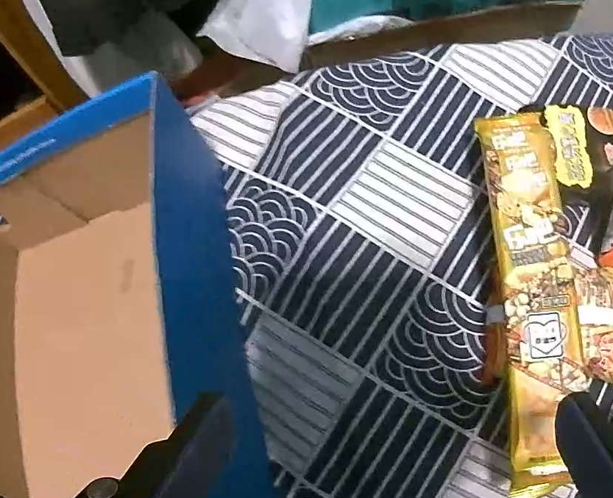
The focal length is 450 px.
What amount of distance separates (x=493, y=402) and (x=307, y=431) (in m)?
0.108

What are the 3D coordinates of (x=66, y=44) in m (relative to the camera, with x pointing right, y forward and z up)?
(-0.304, 0.456, 0.246)

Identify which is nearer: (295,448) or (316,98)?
(295,448)

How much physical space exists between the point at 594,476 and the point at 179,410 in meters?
0.140

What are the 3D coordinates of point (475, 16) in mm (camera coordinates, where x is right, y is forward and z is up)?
(172, 423, 259)

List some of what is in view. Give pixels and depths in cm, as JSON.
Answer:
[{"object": "patterned tablecloth", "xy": [367, 233], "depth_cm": 27.7}, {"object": "long gold bar", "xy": [533, 292], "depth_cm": 20.4}, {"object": "empty blue cardboard box", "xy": [58, 336], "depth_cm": 31.2}]

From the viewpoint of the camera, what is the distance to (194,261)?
227 millimetres

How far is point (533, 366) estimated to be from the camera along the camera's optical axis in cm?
18.8

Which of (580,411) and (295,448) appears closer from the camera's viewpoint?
(580,411)

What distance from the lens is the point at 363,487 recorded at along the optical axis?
22.1 centimetres

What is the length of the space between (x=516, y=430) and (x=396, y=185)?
0.564 feet

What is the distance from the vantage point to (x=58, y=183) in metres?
0.286

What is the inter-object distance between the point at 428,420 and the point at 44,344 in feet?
0.959

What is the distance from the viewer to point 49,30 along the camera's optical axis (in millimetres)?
512

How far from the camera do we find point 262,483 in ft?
0.717

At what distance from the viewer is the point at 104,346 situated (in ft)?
0.980

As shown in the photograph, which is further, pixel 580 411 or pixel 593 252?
pixel 593 252

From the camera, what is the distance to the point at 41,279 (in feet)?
1.101
